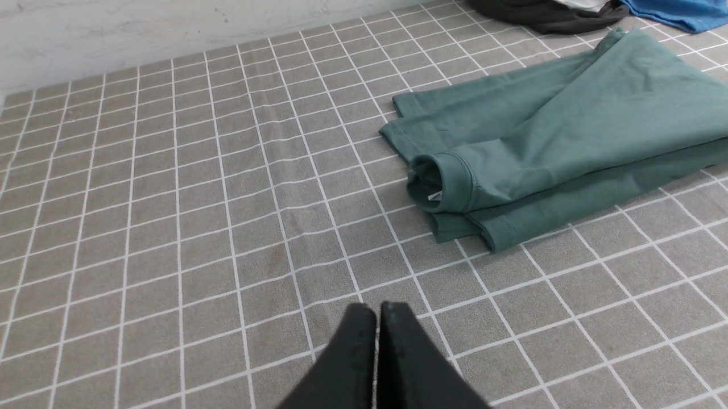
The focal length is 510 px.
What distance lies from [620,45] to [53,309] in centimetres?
62.1

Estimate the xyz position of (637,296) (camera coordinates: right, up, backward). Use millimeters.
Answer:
(202, -64, -385)

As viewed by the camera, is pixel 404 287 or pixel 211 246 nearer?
pixel 404 287

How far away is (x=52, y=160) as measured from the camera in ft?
1.965

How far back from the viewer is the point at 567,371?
1.146 feet

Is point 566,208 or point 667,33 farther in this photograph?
point 667,33

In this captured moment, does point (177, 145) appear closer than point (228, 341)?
No

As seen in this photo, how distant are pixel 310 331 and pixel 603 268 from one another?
0.234 m

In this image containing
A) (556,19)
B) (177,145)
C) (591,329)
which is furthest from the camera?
(556,19)

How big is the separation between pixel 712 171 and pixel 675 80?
0.359ft

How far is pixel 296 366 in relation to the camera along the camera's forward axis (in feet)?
1.227

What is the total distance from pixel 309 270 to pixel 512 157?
21.8cm

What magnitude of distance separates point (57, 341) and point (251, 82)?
393 mm

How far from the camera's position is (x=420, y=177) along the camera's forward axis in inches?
18.07

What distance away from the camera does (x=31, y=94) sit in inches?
28.37

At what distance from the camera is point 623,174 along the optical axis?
1.476 feet

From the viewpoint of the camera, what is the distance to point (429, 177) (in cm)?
45.6

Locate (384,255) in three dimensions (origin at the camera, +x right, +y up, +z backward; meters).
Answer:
(0.015, -0.038, -0.440)

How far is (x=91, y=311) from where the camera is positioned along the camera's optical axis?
43.3cm

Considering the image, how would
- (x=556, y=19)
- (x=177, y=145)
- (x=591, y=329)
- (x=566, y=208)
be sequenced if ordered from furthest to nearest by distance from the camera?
(x=556, y=19)
(x=177, y=145)
(x=566, y=208)
(x=591, y=329)

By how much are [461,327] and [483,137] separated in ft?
0.755

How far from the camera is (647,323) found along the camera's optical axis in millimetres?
368

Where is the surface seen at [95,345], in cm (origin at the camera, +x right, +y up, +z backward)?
(-21.4, -10.6, -40.8)
